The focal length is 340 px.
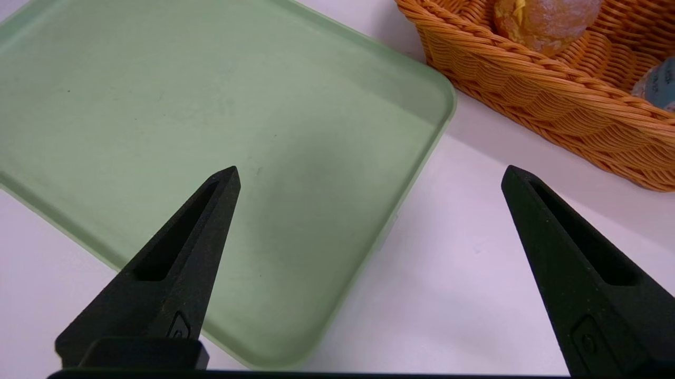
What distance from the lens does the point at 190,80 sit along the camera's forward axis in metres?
0.295

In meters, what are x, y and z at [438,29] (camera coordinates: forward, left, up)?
(0.215, -0.062, 0.103)

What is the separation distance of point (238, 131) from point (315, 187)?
0.080 m

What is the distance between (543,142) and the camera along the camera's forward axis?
283 millimetres

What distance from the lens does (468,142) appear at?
0.281 metres

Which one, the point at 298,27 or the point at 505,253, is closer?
the point at 505,253

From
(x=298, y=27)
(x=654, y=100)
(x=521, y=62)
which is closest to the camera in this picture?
(x=521, y=62)

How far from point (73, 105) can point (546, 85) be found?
0.357 meters

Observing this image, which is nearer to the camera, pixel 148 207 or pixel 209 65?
pixel 148 207

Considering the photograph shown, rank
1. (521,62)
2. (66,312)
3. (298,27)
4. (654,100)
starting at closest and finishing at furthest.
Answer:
(521,62)
(66,312)
(654,100)
(298,27)

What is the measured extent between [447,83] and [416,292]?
17.1cm

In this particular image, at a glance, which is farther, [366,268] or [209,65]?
[209,65]

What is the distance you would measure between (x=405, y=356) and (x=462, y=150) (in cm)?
16.2

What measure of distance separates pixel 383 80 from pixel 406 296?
0.180 metres

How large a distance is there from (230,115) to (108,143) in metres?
0.098

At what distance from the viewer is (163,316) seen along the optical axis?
66 millimetres

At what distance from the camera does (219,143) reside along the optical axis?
0.897 ft

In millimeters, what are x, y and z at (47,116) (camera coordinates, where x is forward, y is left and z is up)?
(280, 242, 63)

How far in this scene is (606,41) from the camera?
0.310 meters

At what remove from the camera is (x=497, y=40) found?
0.680 feet

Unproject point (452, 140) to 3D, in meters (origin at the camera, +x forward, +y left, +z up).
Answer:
(0.281, -0.092, 0.042)

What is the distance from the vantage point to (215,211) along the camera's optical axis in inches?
3.76

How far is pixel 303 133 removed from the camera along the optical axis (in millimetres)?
278
